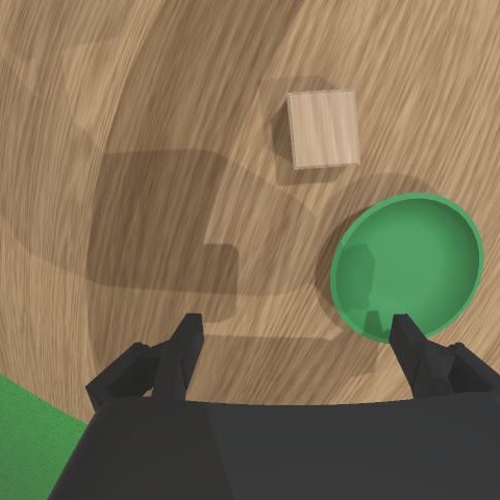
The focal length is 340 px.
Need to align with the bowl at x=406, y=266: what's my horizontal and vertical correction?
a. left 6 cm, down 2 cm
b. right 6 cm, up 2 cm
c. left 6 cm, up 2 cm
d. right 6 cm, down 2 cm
b
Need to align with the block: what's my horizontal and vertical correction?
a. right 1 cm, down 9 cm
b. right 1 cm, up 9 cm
b
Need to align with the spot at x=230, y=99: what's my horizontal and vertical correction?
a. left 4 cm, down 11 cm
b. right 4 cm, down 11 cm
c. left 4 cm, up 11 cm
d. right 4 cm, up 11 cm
c
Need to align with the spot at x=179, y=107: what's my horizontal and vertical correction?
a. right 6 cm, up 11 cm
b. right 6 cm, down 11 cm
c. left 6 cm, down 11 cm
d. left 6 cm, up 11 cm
d
